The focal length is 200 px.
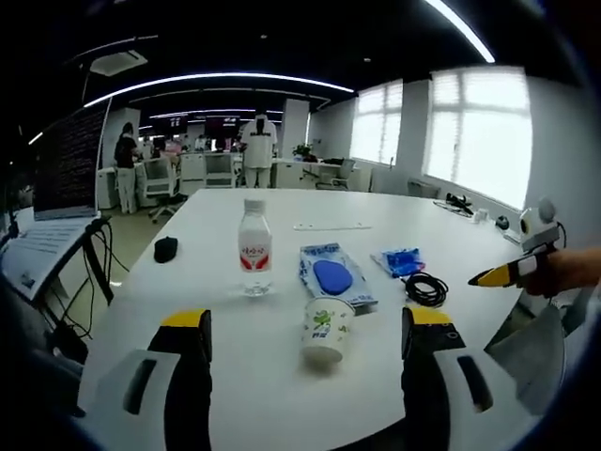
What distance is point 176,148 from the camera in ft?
9.076

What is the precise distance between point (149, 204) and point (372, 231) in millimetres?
3533

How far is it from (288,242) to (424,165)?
306.9 cm

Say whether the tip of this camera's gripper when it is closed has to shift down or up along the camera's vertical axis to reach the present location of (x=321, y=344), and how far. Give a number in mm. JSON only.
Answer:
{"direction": "down", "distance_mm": 92}

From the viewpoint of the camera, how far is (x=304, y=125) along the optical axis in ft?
19.261

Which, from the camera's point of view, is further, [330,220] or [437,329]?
[330,220]

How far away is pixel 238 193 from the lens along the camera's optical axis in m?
1.029

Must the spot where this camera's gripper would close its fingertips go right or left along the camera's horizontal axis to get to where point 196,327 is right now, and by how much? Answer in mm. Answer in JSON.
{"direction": "left", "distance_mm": 54}

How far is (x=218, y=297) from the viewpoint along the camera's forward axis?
315 mm

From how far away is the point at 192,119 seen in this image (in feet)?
15.440

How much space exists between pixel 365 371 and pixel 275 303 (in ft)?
0.624

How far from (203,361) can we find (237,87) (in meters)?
5.957

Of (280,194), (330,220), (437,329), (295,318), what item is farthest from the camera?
(280,194)

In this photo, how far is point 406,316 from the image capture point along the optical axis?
3.56 inches

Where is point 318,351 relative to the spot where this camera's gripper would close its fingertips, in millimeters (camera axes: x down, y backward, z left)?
(108, -84, -18)

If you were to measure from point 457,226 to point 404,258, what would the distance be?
0.724 meters

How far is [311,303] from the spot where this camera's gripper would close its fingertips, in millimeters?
157

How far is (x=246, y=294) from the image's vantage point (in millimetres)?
337

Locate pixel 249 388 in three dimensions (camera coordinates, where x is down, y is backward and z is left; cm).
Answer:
(20.0, -17.1, 7.0)

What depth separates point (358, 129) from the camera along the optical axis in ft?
14.974

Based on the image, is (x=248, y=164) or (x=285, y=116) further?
(x=285, y=116)

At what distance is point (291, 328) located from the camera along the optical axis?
0.278m

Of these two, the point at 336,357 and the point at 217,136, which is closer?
the point at 336,357

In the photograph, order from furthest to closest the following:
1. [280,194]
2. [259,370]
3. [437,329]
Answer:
[280,194] > [259,370] > [437,329]

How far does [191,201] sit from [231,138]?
263.3 cm

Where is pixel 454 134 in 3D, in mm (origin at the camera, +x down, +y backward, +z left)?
(-1266, -2018, -2113)

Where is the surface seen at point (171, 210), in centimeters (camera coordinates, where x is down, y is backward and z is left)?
(-19.0, -244.4, 201.3)
